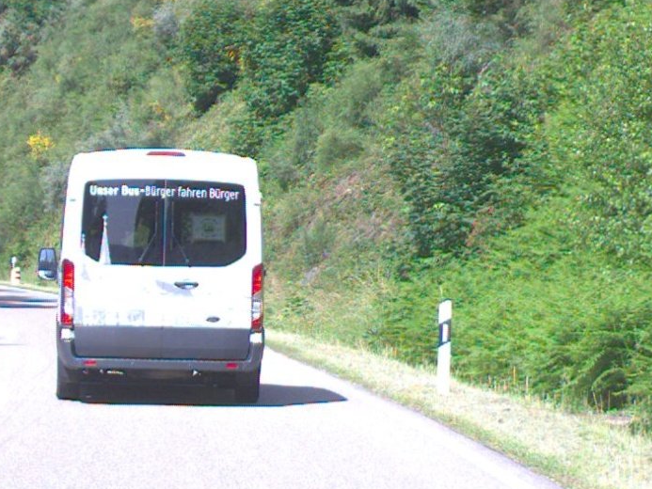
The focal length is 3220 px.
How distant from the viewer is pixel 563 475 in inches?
873

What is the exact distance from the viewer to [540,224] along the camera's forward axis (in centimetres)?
5084

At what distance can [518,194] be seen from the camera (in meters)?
53.0

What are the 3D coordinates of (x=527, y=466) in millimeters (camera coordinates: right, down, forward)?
(1423, 1563, 22772)

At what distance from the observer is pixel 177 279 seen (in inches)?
1189

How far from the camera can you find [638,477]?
70.0 ft

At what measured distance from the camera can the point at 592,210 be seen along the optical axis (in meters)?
41.8

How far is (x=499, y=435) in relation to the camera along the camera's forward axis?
26677 mm

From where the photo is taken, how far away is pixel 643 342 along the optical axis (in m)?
33.9

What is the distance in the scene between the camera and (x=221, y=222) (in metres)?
30.2
